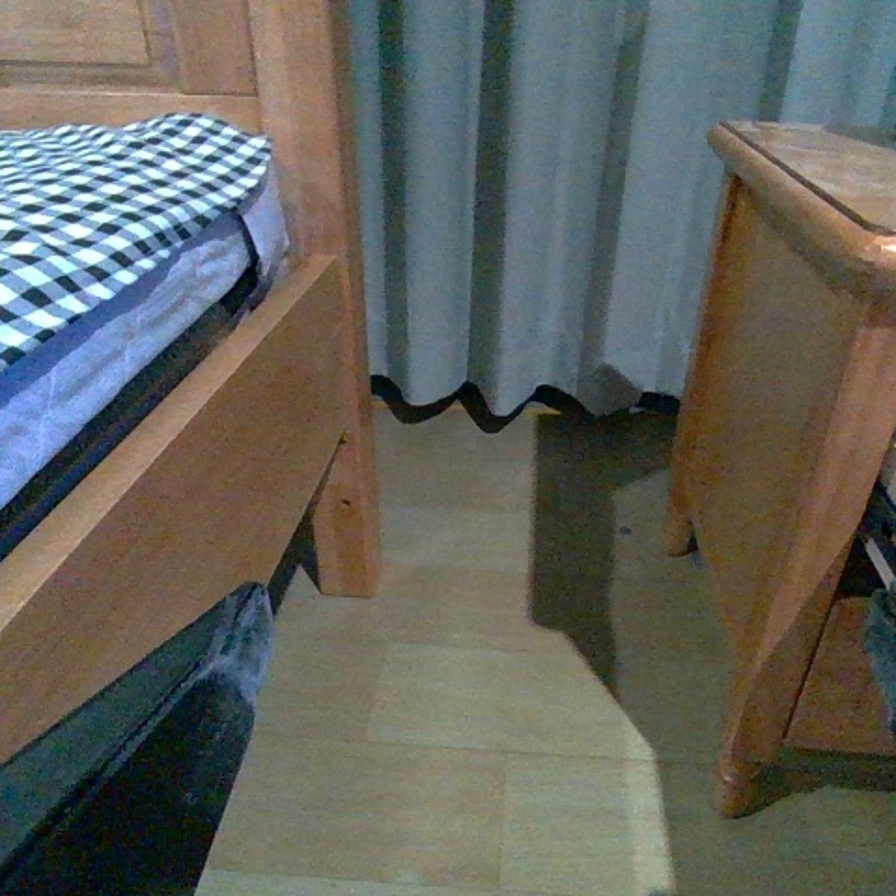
The checked cover at (27, 224) lies ahead of the gripper tips, along the gripper axis, by 266 millimetres.
The off-center distance of the checked cover at (27, 224) from the gripper centerline is 222 millimetres left.
